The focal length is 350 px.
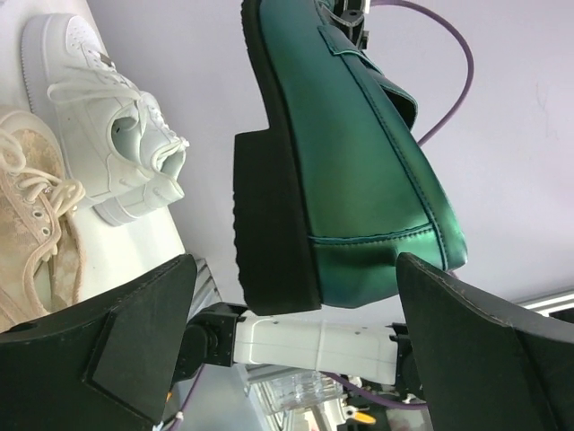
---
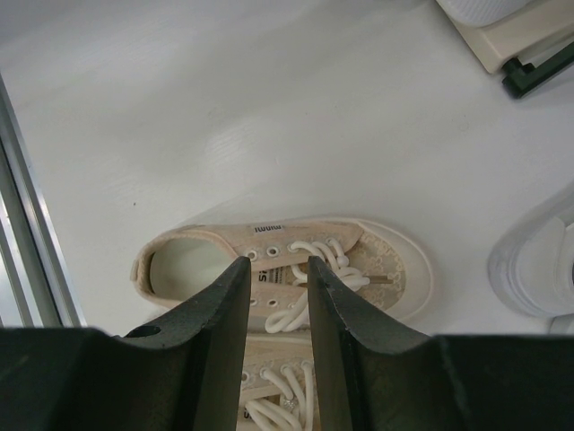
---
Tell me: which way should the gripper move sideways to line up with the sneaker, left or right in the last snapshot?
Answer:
right
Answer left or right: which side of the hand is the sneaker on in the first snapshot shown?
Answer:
left
